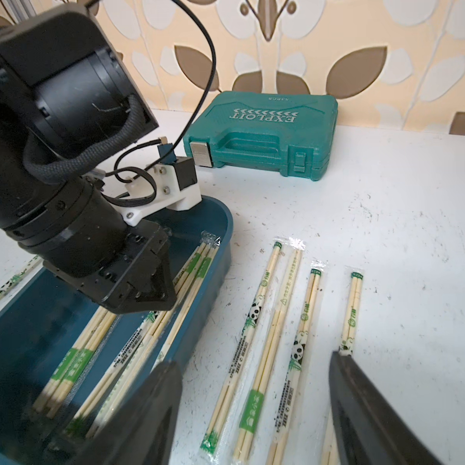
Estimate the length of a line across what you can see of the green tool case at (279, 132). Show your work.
Real size ~ 24.0 cm
Edge pixels: (194, 121), (332, 139)
Apparent size = sqrt((332 - 194)**2 + (139 - 121)**2) = 139 px
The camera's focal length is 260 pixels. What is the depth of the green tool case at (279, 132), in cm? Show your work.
Distance = focal length * real size / apparent size = 260 * 24.0 / 139 = 44.9 cm
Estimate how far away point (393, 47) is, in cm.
44.4
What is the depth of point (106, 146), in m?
0.153
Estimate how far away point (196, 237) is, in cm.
34.5
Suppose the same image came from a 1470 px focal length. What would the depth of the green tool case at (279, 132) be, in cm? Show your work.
Distance = focal length * real size / apparent size = 1470 * 24.0 / 139 = 253.8 cm
